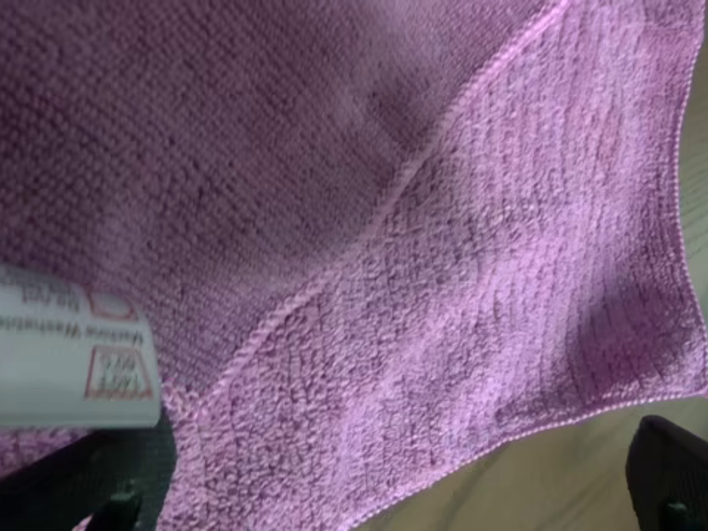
Measured at the fingertips, my distance to the fluffy purple terry cloth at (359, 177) is 0.061 metres.
Measured left/right from the fingertips, the white tag sits 0.041 metres left.
